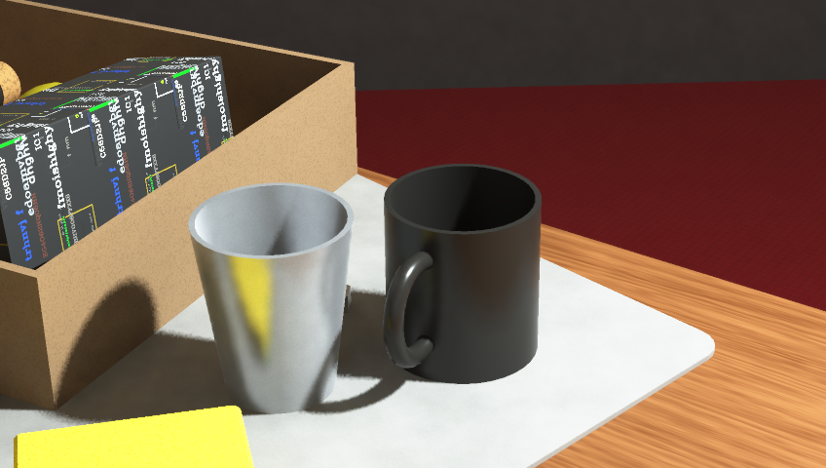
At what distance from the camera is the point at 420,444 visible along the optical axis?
0.775 metres

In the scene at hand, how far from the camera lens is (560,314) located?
0.880 m

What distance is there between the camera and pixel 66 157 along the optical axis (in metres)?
0.861

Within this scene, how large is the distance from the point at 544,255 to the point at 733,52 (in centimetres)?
250.0

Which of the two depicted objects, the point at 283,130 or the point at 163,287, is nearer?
the point at 163,287

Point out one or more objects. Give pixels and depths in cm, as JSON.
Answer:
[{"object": "mug", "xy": [462, 272], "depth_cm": 79.1}]

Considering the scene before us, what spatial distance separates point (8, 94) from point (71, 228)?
24.4 centimetres

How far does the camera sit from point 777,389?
818 millimetres

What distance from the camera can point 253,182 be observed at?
92.6cm

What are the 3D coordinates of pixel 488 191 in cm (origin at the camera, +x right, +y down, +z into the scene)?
(3.9, -2.2, 85.1)

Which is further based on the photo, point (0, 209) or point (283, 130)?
point (283, 130)

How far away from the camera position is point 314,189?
80.8 cm

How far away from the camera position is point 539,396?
810 mm

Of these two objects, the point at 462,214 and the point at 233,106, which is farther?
the point at 233,106

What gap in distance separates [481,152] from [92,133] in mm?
2230

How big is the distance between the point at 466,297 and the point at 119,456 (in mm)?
185

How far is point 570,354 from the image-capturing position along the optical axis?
844mm

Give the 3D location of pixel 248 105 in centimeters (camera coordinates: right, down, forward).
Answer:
(-10.5, -8.2, 104.9)
